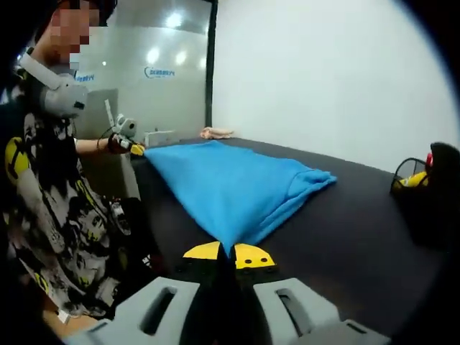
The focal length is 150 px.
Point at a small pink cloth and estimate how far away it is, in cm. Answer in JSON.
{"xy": [208, 133], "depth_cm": 90.7}
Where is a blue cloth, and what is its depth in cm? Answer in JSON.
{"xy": [221, 193], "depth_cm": 20.4}
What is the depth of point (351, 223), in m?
0.142
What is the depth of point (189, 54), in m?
0.971
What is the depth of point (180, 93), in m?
1.064
